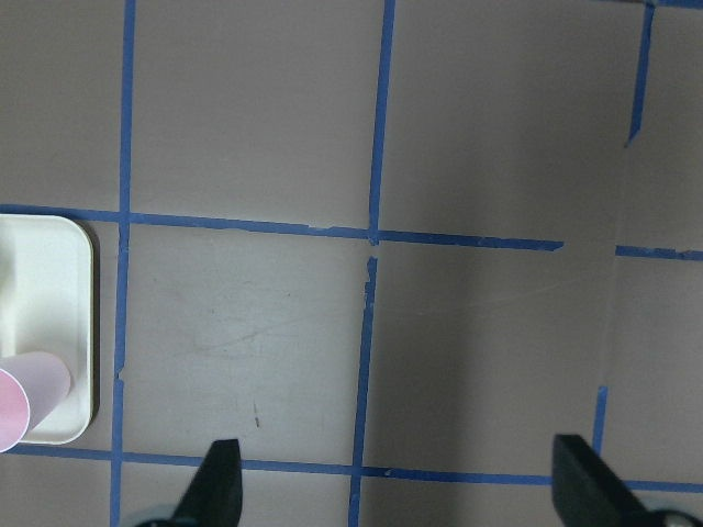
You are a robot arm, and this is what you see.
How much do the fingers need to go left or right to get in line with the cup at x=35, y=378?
The TCP must translate sideways to align with the cup at x=35, y=378, by 292 millimetres left.
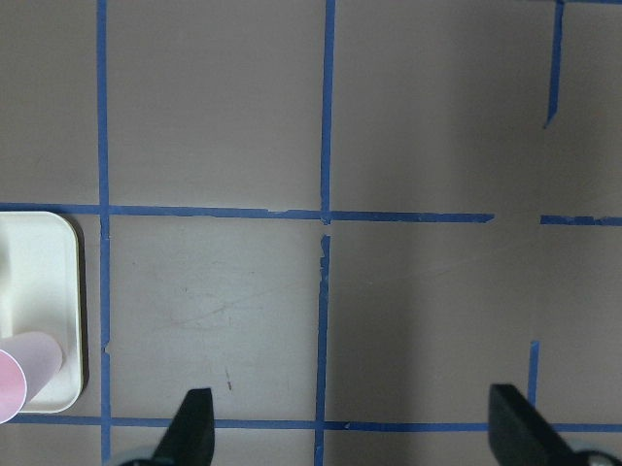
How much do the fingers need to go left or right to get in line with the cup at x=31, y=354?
The TCP must translate sideways to align with the cup at x=31, y=354, by 293 millimetres left.
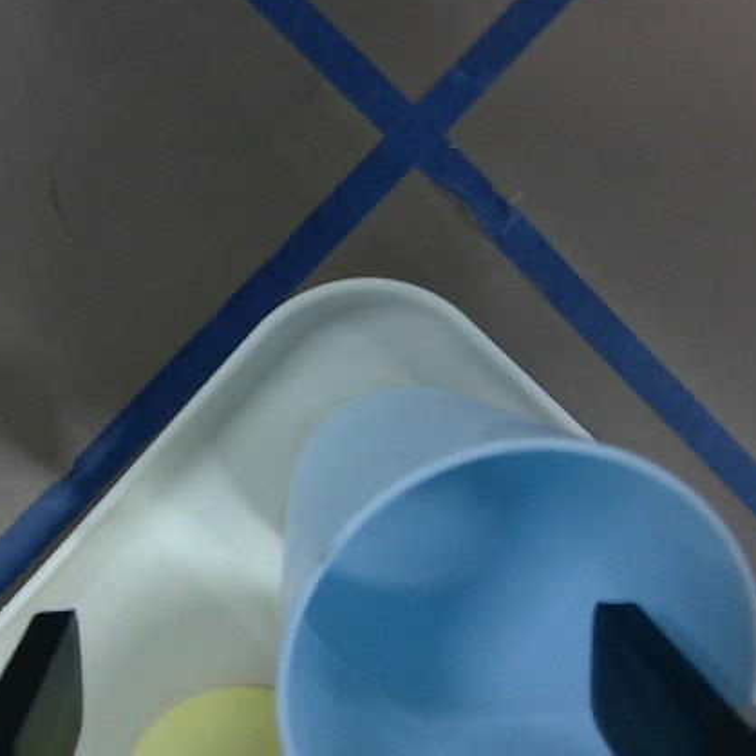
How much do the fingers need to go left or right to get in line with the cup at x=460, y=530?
The TCP must translate sideways to align with the cup at x=460, y=530, by 35 millimetres right.
